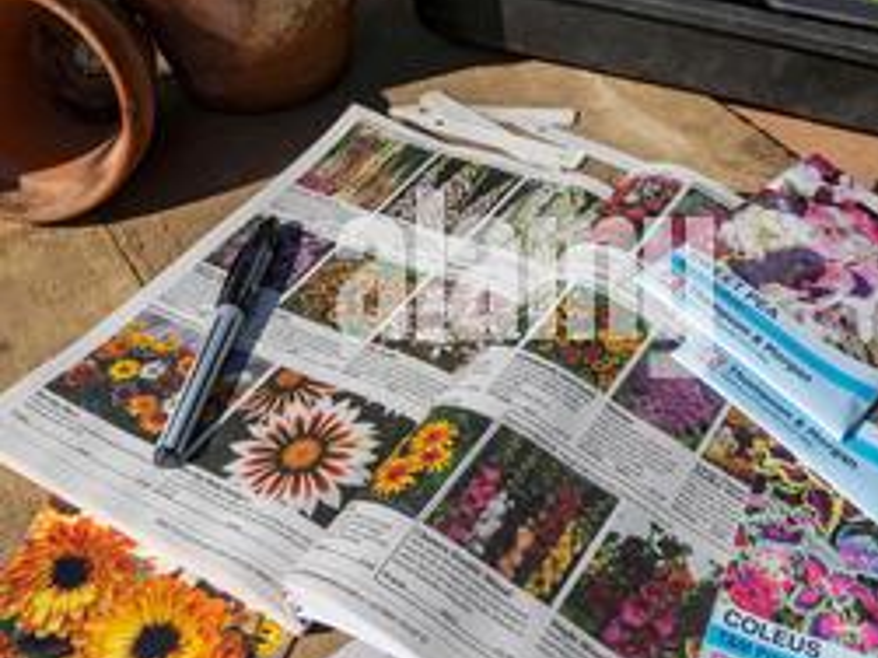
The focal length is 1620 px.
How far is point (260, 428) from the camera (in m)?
0.574
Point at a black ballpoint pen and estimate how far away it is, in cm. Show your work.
Position in the image: (218, 341)
Opposite edges: (162, 463), (271, 218)
Size in the image = sqrt((271 - 162)**2 + (463 - 218)**2) = 268 px
True size ~ 10.0 cm
Distance from the camera = focal length * true size / size in the image = 1620 * 10.0 / 268 = 60.4 cm
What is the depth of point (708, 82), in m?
0.710
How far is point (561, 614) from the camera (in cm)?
50.4
